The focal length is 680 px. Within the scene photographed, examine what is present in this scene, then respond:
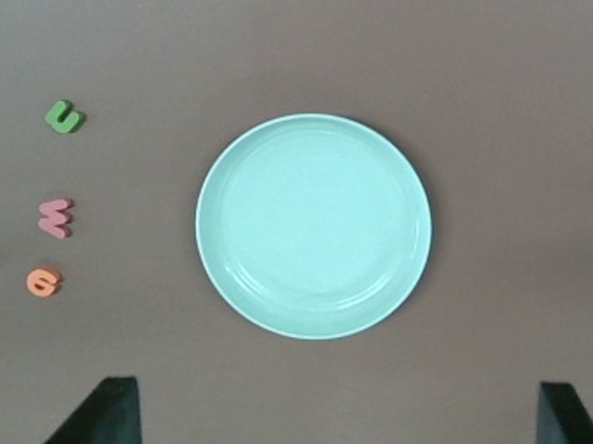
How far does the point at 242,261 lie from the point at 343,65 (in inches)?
7.63

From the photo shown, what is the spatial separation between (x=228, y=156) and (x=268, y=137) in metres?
0.037

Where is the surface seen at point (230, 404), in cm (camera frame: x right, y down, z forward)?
(-5.9, 16.9, 66.7)

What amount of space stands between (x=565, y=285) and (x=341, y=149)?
23.4cm

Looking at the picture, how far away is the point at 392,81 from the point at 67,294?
1.160 ft

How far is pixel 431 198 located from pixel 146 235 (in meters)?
0.255

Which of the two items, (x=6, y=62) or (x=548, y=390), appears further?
(x=6, y=62)

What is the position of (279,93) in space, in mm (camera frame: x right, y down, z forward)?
(-14, -110, 575)

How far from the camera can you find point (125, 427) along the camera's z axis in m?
0.155

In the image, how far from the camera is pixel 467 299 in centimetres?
60.4

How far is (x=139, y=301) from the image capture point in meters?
0.649

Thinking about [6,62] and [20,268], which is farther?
[20,268]

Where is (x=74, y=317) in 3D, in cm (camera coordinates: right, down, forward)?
(-20.0, 8.5, 66.3)

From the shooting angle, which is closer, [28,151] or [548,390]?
[548,390]

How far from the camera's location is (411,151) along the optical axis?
1.877 feet

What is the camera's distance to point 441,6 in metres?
0.534

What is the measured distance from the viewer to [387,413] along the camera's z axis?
64.7 centimetres

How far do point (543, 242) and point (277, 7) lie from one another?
0.305m

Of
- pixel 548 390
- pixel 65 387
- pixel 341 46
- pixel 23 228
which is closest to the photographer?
pixel 548 390

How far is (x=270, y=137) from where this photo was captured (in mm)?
575

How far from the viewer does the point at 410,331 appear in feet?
2.034

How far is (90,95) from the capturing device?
1.967 feet

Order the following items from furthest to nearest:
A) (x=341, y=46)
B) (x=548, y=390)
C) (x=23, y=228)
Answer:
(x=23, y=228), (x=341, y=46), (x=548, y=390)
